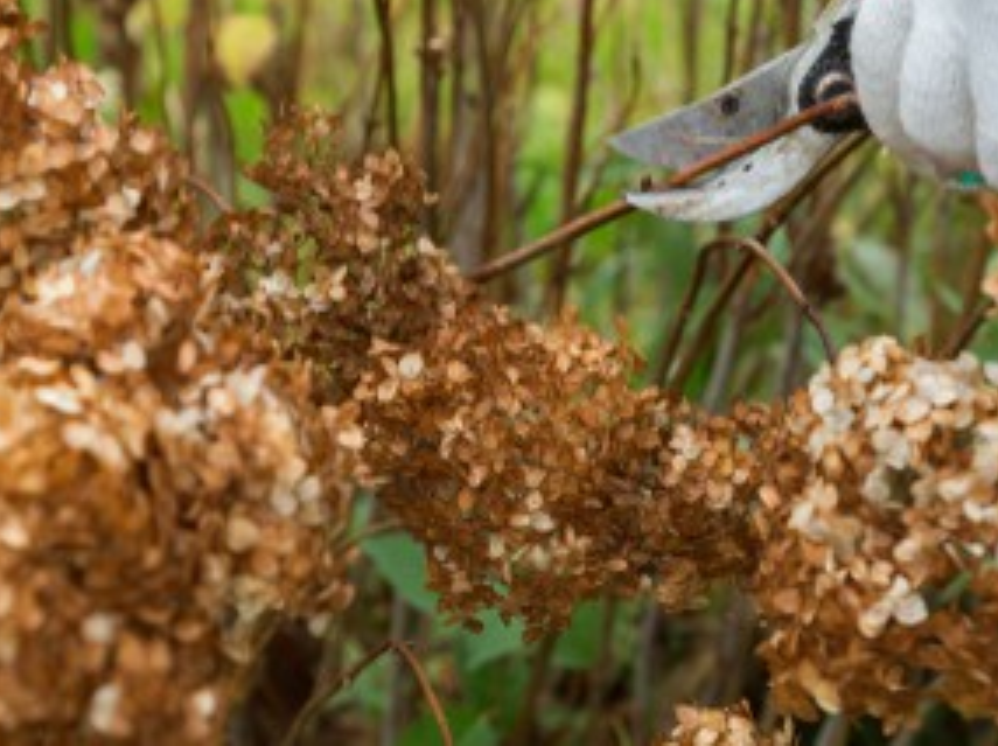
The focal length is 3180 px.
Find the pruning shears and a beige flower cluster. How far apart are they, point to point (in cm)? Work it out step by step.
Pruning shears: pixel (786, 92), depth ≈ 97.4 cm
Beige flower cluster: pixel (488, 408), depth ≈ 90.4 cm
Gap across the image ≈ 12.6 cm
Depth gap = 97.4 - 90.4 = 7.0 cm
Total distance = sqrt(gap across the image^2 + depth gap^2) = sqrt(12.6^2 + 7.0^2) = 14.4 cm
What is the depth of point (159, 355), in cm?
78.7
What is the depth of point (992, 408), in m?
0.826
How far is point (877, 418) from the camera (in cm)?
83.0
